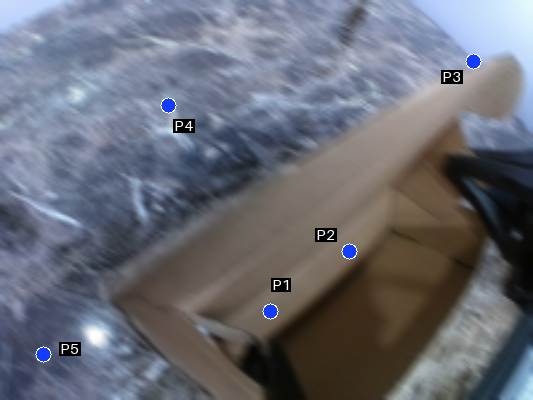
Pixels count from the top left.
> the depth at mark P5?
about 5.9 inches
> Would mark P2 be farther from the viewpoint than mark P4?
no
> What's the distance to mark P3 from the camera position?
about 17.4 inches
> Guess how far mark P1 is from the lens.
about 6.6 inches
